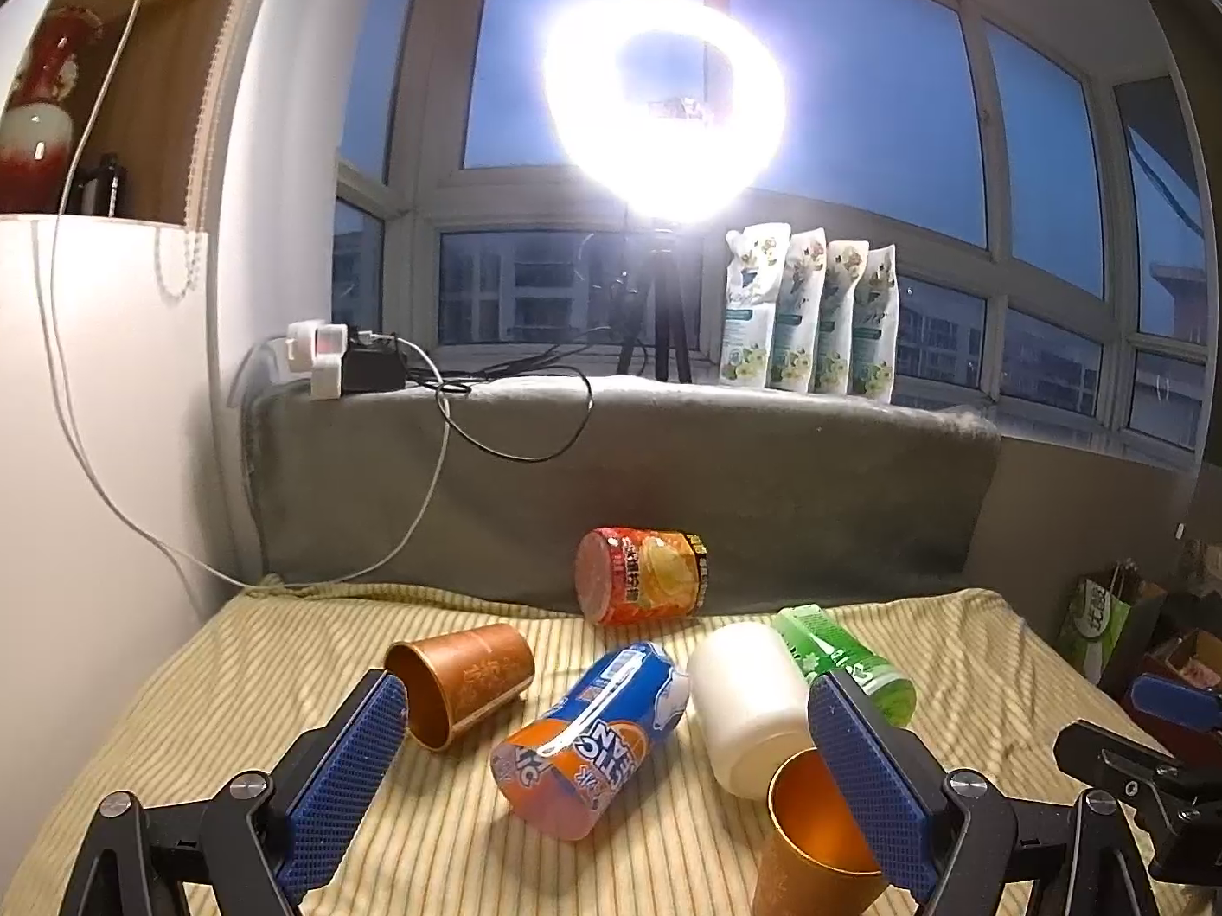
Is the orange snack can at (644, 579) more than 20 centimeters wide, edge to edge?
no
Please, the length of the orange snack can at (644, 579) (centimetres)? Round it. Leave out the unit.
11
Given the white jar and the grey padded ledge, return the one closer to the camera.
white jar
Who is nearer to the camera, the orange paper cup or the blue-orange can at (592, 747)?
orange paper cup
